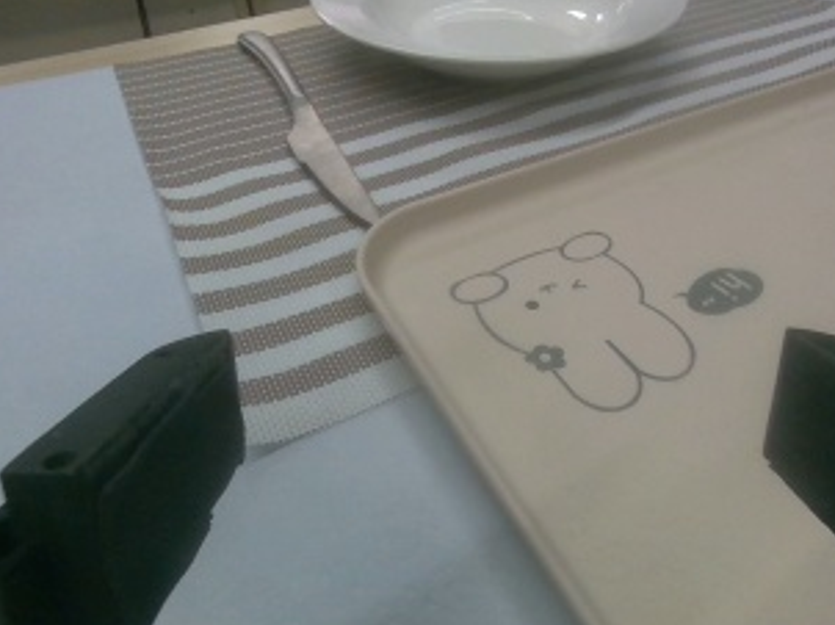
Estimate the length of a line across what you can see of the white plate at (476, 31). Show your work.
Real size ≈ 15.7 cm
Opposite edges: (341, 31), (659, 31)
Size in pixels = 659 - 341 = 318 px
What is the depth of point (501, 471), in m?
0.165
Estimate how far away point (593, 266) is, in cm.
22.1
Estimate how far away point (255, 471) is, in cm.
16.8
